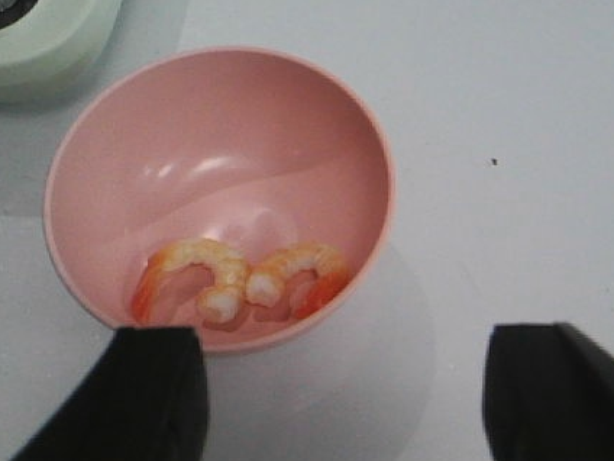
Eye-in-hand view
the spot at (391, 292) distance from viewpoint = 31.2 cm.
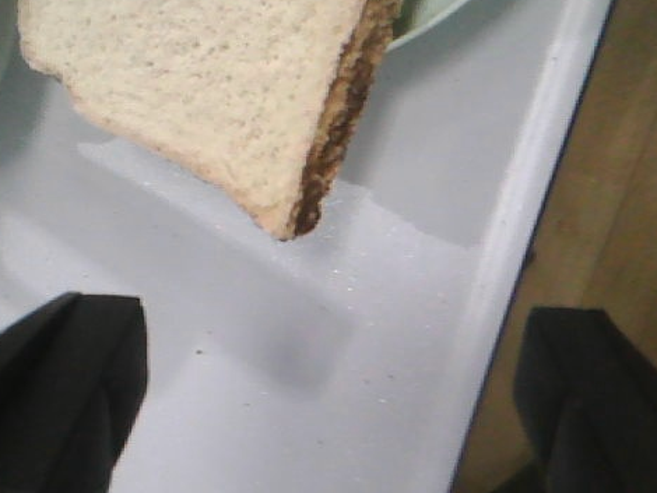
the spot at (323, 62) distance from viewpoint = 17.3 cm.
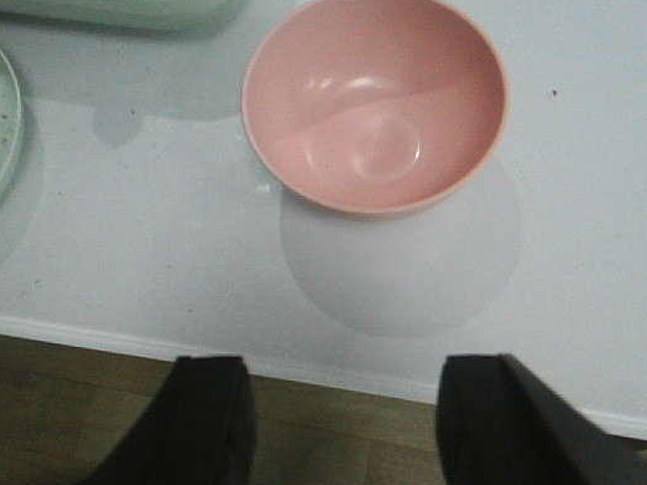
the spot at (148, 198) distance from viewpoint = 35.7 cm.
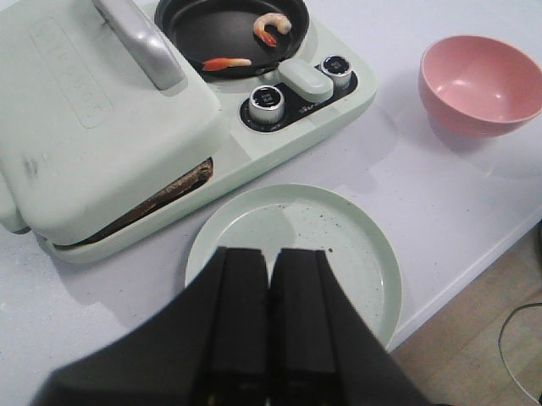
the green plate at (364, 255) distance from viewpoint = 38.9 cm.
